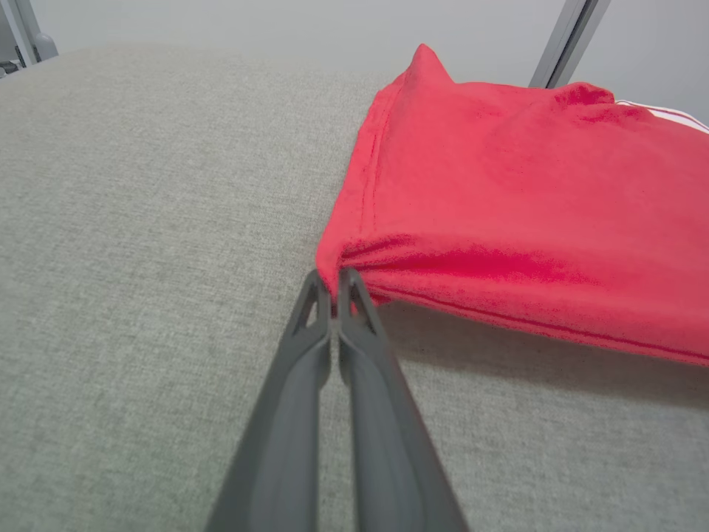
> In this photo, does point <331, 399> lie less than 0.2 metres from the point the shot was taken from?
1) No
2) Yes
2
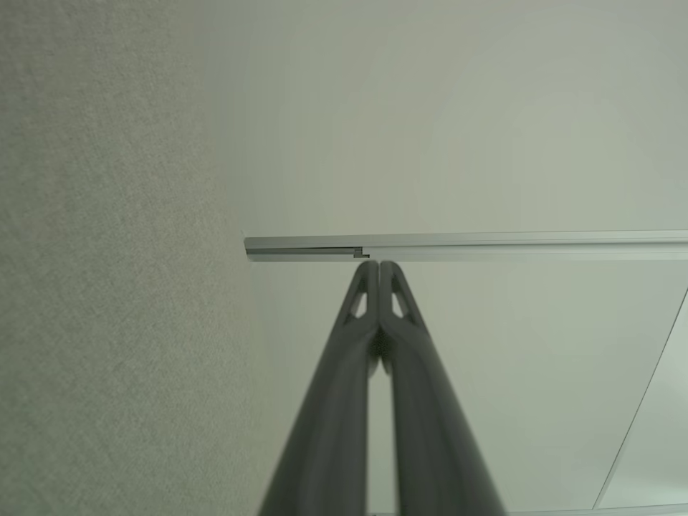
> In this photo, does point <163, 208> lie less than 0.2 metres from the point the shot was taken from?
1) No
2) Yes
1
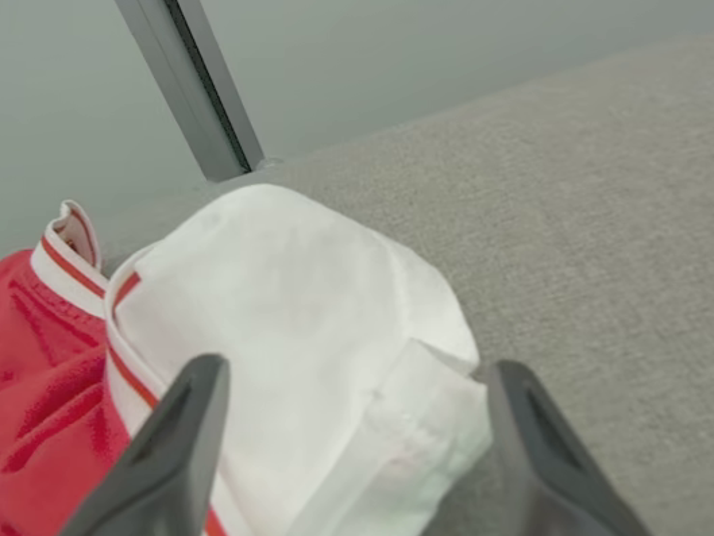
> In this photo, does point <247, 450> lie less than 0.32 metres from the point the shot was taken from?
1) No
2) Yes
2
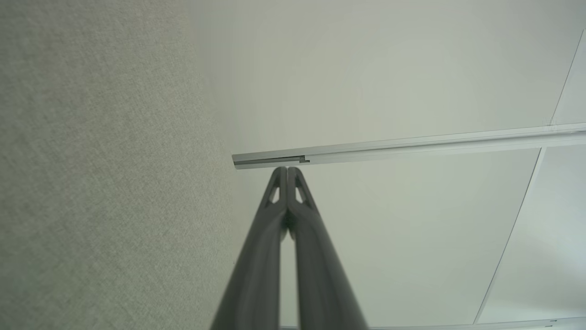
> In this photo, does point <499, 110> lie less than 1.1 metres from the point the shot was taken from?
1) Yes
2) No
1
